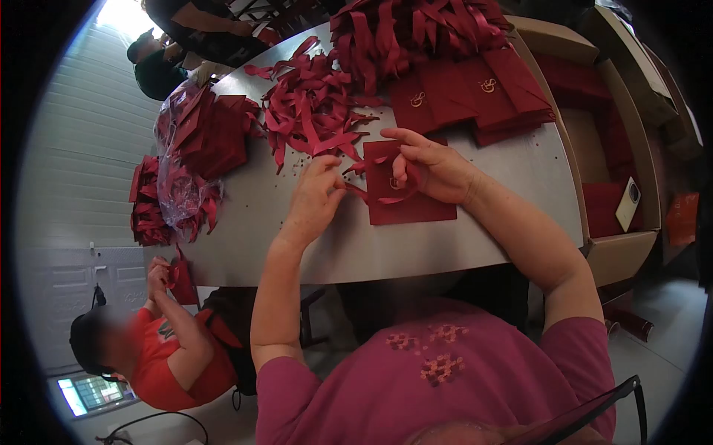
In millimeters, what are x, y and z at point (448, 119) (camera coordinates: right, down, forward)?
(130, -183, 309)

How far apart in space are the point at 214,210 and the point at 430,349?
545 millimetres

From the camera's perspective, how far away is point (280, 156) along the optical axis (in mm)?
436

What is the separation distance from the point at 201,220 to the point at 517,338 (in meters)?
0.71

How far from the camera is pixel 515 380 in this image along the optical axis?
162mm

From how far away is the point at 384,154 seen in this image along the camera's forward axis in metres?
0.34

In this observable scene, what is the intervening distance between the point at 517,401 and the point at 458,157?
30.4 centimetres

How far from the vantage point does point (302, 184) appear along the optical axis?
319mm

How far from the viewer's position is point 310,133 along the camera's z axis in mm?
399

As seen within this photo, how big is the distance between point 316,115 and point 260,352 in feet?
1.48

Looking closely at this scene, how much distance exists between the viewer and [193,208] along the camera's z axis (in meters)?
0.43

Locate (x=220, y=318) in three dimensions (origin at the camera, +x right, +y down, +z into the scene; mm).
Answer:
(-506, 288, 644)

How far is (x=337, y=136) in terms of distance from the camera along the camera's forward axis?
1.295 ft

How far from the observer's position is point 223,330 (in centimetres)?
59.5

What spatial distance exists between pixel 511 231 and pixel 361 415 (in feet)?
0.98

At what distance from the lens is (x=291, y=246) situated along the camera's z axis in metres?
0.31

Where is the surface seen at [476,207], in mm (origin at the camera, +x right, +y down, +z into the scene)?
(160, -41, 301)
